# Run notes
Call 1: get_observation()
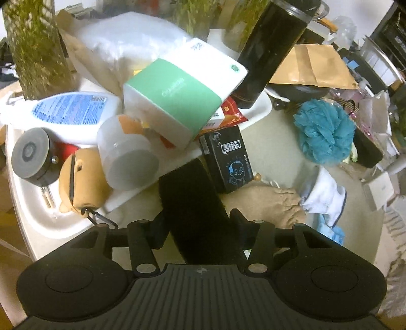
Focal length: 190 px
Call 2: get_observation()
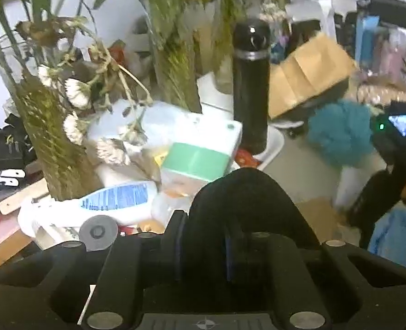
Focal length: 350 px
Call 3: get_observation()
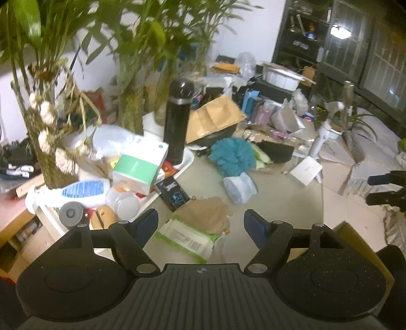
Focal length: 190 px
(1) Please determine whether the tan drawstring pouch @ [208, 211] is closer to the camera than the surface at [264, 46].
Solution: yes
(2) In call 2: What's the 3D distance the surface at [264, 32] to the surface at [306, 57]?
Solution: about 7.6 in
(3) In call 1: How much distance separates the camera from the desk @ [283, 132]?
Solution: about 12.3 in
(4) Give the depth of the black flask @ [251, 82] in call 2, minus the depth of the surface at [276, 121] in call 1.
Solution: 7.9 in
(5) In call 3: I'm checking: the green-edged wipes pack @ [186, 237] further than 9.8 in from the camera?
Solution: yes
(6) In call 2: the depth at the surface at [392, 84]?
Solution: about 27.0 in
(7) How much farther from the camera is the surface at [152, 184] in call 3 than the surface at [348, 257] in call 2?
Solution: 11.7 in
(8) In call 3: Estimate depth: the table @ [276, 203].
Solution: about 18.8 in
